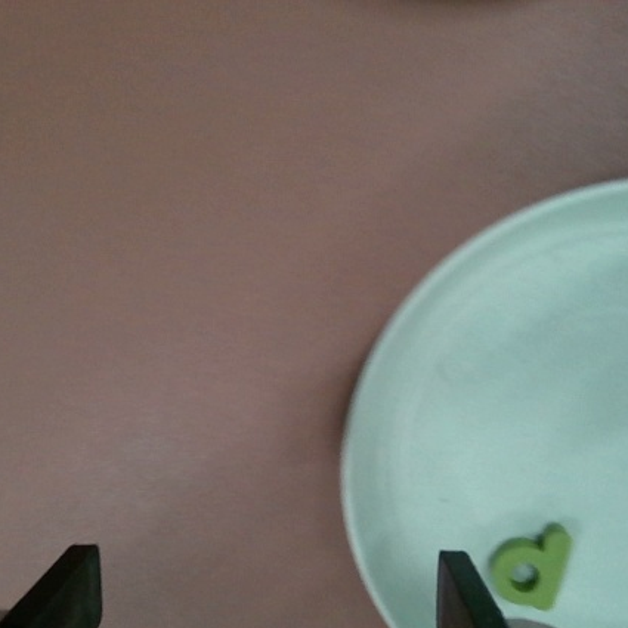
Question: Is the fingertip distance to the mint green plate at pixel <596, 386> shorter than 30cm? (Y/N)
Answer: Y.

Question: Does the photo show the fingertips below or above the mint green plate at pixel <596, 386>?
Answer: Below.

